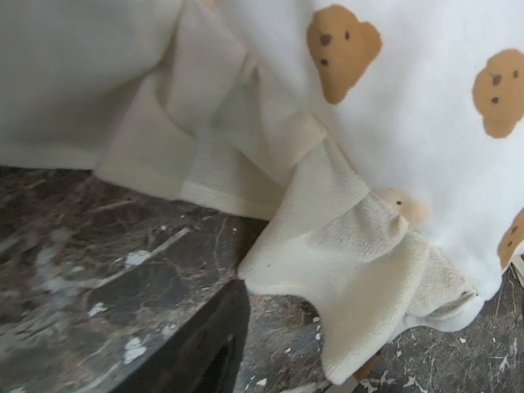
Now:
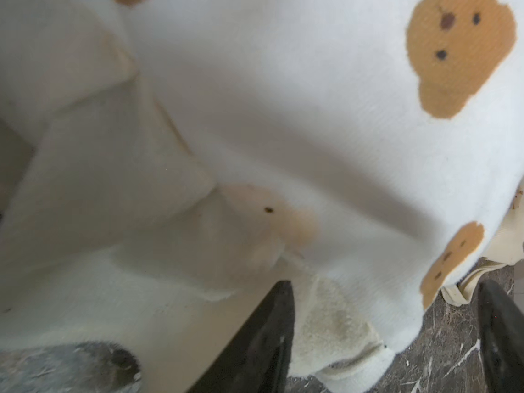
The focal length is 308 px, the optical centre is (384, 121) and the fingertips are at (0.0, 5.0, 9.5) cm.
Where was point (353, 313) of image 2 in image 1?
[453, 269]
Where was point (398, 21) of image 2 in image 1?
[467, 86]
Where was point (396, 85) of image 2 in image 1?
[469, 122]
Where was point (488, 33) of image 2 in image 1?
out of view
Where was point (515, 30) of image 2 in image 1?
out of view
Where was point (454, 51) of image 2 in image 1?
[502, 96]
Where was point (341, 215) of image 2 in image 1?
[442, 203]
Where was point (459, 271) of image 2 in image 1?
out of view
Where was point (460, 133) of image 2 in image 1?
[513, 146]
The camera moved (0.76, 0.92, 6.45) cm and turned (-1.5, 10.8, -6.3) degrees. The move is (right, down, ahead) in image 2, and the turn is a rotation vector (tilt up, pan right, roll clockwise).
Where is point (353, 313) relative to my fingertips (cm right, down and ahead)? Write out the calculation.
Match in image 1: (453, 269)
Lens distortion: small
Corrected for the turn = (453, 269) rotated by (1.5, -10.8, 6.3) degrees = (378, 260)
Parallax in y = 260 − 313 = -53 px
Pixels from centre = 260 − 121 = 139 px
Depth = (focal length × move down − pixels from centre × move ahead) ÷ parallax = (308 × 0.92 − 139 × 6.45) ÷ (-53) = (283.36 − 896.55) ÷ (-53) = -613.19 ÷ (-53) = 11.6 cm
Right of the camera ≈ -1.1 cm
Down from the camera ≈ 6.8 cm
From the fingertips = (right, down, depth) − fingertips = (-1.1, 6.8, 11.6) − (0.0, 5.0, 9.5) = (-1.1, 1.8, 2.1) cm
If I closed now, would that point be between the fingertips? no
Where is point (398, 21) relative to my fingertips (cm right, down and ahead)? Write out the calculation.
Match in image 1: (467, 86)
Lens distortion: small
Corrected for the turn = (467, 86) rotated by (1.5, -10.8, 6.3) degrees = (411, 85)
Parallax in y = 85 − 21 = 64 px
Pixels from centre = 85 − 121 = -36 px
Depth = (focal length × move down − pixels from centre × move ahead) ÷ parallax = (308 × 0.92 − (-36) × 6.45) ÷ 64 = (283.36 − (-232.2)) ÷ 64 = 515.56 ÷ 64 = 8.1 cm
Right of the camera = (x − centre x) × depth ÷ focal length = (398 − 384) × 8.1 ÷ 308 = 0.4 cm
Down from the camera = (y − centre y) × depth ÷ focal length = (21 − 121) × 8.1 ÷ 308 = -2.6 cm
From the fingertips = (right, down, depth) − fingertips = (0.4, -2.6, 8.1) − (0.0, 5.0, 9.5) = (0.4, -7.6, -1.4) cm
If I closed now, would that point be between the fingertips? no
